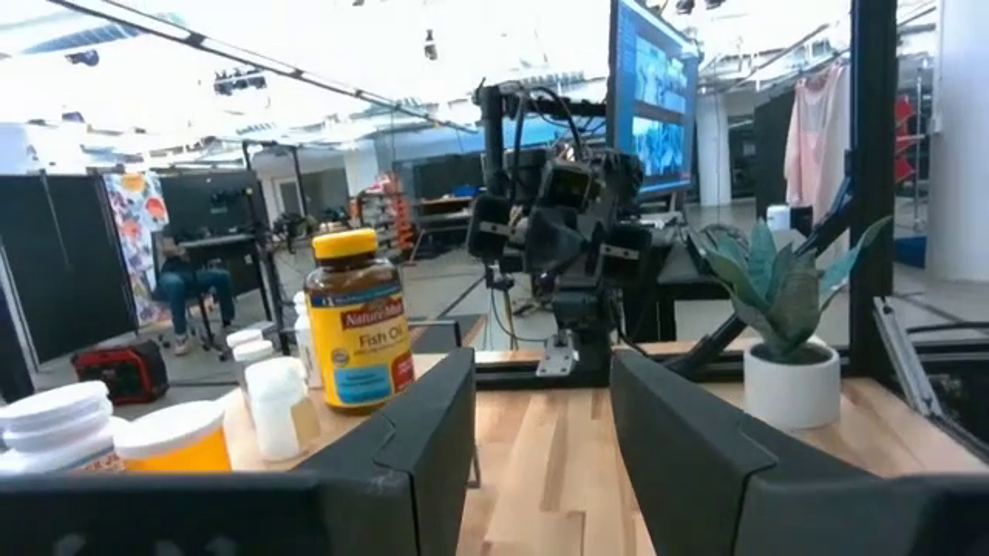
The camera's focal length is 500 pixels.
To land the fingertips on the white cap at (173, 427), translate the gripper 6.5 inches to the left, 3.5 inches down and 3.9 inches forward.
